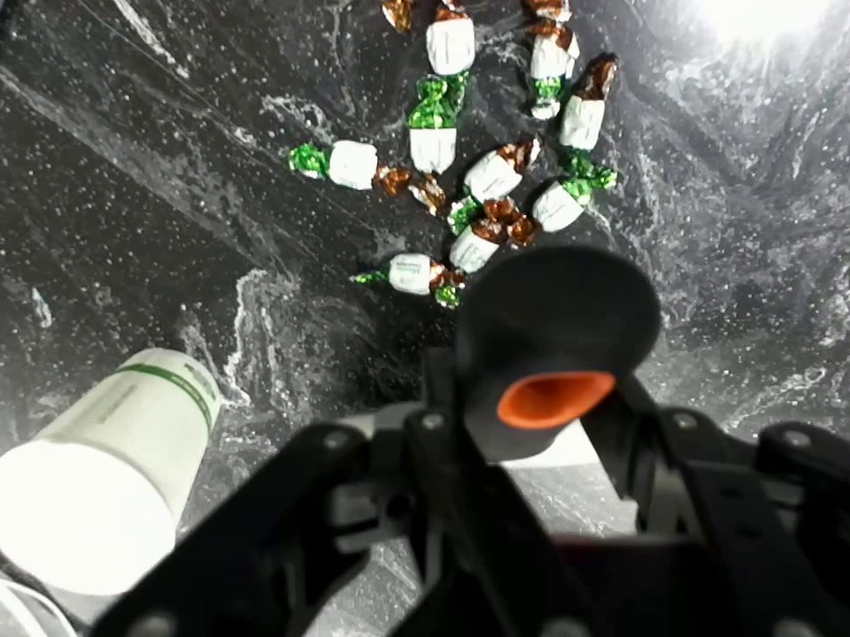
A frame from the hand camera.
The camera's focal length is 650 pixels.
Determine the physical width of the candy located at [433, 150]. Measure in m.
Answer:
0.022
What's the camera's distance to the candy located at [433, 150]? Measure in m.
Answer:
0.300
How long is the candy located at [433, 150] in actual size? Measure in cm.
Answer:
4.3
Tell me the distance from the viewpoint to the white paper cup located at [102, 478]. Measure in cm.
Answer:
28.0
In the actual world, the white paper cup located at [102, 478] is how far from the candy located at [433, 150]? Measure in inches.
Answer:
8.1
